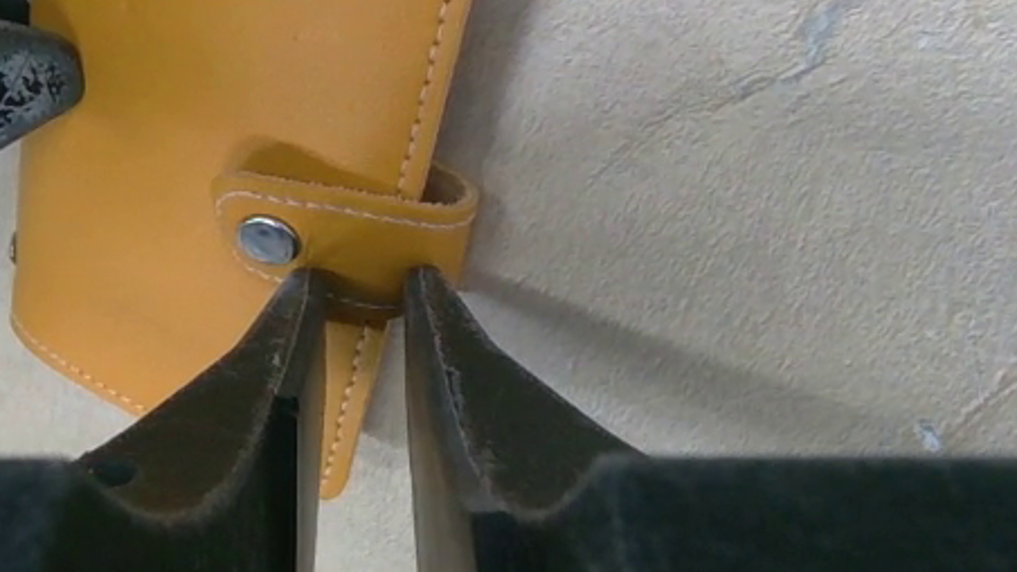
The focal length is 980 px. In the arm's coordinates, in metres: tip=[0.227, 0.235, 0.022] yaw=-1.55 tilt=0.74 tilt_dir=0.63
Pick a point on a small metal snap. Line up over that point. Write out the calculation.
Small metal snap: pixel (266, 237)
Going straight down, the gripper lands at: (363, 285)
Gap right in the picture ≈ -0.014 m
Gap up in the picture ≈ 0.007 m
Picture right, in the arm's axes = (cos(yaw), sin(yaw)) = (cos(-1.55), sin(-1.55)) = (0.021, -1.000)
Picture up, in the arm's axes = (-sin(yaw), cos(yaw)) = (1.000, 0.021)
Move = gap right × picture right + gap up × picture up = -0.014 × (0.021, -1.000) + 0.007 × (1.000, 0.021) = (0.007, 0.014) m
Target = tip + move = (0.227, 0.235) + (0.007, 0.014) = (0.234, 0.249) m
Distance to move = √(0.007² + 0.014²) = 0.016 m
Lined up to begin with (within 0.02 m)? 0.016 < 0.02, so yes
